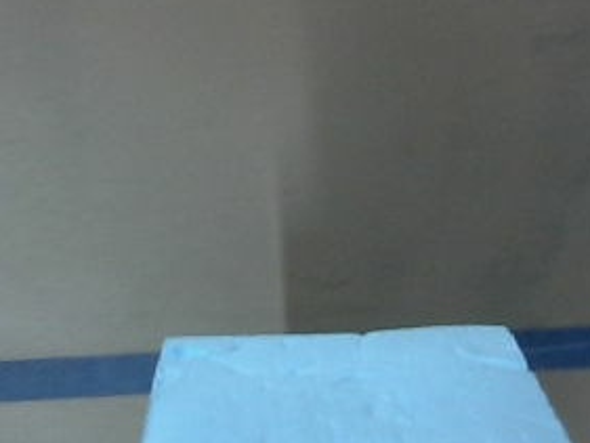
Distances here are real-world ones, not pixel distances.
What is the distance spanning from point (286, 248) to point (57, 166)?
5.3cm

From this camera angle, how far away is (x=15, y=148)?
0.688 feet

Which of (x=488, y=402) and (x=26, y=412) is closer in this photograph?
(x=488, y=402)

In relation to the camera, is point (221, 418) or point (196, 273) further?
point (196, 273)

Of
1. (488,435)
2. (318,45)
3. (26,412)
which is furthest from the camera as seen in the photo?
(26,412)

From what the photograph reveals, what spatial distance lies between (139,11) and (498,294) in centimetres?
9.9

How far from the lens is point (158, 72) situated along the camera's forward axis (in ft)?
0.673

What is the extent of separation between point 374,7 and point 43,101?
73 millimetres

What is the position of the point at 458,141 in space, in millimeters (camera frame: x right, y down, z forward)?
(35, -17, 208)

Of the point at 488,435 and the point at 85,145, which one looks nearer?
the point at 488,435

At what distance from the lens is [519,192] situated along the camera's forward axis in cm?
21.1

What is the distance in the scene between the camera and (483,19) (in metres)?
0.202

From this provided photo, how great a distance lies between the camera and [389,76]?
205mm

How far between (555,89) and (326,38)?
1.94 inches

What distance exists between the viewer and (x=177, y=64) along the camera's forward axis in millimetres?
205

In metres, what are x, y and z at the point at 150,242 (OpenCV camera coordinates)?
(-0.032, 0.005, 0.214)

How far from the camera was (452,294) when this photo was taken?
0.216 m

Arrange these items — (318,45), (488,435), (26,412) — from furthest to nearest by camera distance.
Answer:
1. (26,412)
2. (318,45)
3. (488,435)

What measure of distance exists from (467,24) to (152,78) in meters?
0.067

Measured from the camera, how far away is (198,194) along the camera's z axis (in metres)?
0.212

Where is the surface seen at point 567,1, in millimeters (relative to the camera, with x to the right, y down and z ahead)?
(56, -46, 201)

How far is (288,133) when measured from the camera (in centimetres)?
20.8

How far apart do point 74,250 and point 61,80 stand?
1.48 inches
